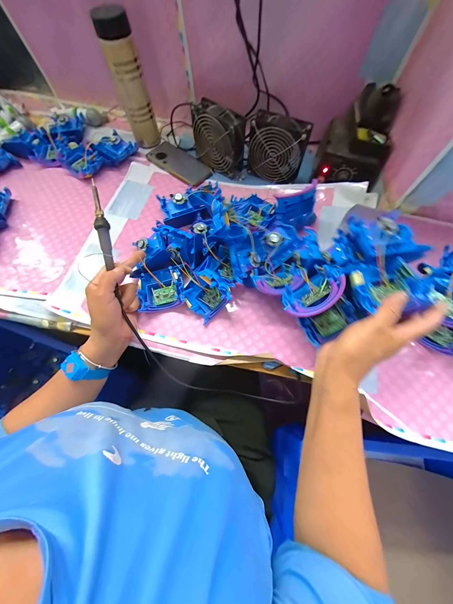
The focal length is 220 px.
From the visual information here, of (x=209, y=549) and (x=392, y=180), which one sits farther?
(x=392, y=180)

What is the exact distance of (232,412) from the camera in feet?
1.380

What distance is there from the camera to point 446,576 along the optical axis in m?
0.480

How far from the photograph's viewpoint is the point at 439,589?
0.473m

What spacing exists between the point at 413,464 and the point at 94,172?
3.866 ft

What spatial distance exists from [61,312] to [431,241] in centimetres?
69.4

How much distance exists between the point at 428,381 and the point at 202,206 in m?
0.500

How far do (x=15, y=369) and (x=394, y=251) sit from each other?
1085mm

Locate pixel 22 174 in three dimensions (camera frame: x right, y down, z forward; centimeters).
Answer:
(-49.8, -31.1, 53.6)

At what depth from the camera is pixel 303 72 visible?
1.539 ft

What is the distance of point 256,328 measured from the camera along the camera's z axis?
395 millimetres

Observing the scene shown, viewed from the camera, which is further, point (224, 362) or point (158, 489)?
point (224, 362)

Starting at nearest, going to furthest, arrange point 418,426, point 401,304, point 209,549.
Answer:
point 209,549, point 401,304, point 418,426

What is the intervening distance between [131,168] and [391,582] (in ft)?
3.834

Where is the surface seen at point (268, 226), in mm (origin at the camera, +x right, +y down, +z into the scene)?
(86, -154, 447)

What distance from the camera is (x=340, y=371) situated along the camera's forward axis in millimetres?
261

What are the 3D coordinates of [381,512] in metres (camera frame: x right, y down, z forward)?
(0.418, 0.567, 0.593)

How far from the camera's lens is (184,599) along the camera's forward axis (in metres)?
0.132

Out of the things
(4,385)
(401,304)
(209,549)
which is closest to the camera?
(209,549)

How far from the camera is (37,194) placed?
51.7 cm

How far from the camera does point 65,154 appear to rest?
0.512 meters

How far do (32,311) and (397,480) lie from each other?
0.990 m

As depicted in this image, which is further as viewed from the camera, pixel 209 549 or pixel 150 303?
pixel 150 303
